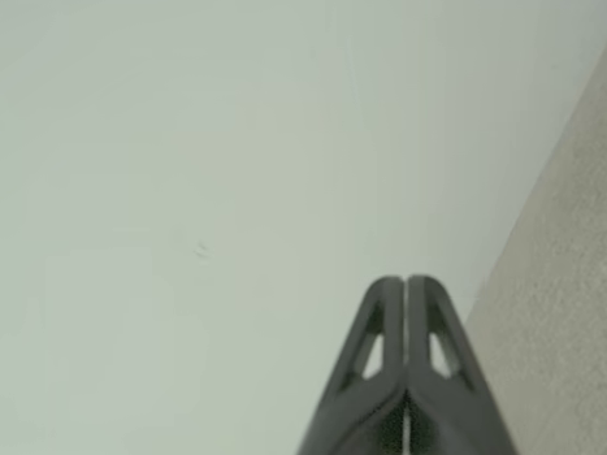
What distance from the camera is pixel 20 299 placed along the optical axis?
768 mm

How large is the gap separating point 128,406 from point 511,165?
22.14 inches

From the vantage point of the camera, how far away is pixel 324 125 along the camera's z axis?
63.2cm

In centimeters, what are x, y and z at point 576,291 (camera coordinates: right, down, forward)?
(13.8, 3.2, 30.6)

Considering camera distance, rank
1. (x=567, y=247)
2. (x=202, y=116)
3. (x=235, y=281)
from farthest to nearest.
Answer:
(x=235, y=281)
(x=202, y=116)
(x=567, y=247)

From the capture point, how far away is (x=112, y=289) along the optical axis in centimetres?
75.2

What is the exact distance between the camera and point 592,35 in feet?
1.84

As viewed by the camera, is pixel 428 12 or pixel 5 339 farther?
pixel 5 339

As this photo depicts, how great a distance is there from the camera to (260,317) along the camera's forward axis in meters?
0.76

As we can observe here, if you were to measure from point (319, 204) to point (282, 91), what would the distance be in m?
0.12

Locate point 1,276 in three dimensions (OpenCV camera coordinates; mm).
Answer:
(-329, 55, 755)

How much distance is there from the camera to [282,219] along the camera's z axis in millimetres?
689

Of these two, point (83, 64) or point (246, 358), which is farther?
point (246, 358)

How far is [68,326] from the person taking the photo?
2.568 ft

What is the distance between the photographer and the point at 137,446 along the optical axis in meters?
0.88

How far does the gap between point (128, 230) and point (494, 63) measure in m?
0.41

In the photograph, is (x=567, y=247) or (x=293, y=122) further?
(x=293, y=122)

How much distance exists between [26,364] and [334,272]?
1.305 ft

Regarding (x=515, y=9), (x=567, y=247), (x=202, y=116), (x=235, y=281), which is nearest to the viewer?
(x=567, y=247)

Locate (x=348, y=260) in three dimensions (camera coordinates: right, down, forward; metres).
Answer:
(0.051, 0.037, 0.706)

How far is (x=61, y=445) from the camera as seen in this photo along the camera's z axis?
34.69 inches

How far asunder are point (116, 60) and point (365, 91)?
231 millimetres

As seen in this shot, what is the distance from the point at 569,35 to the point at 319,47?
230 millimetres
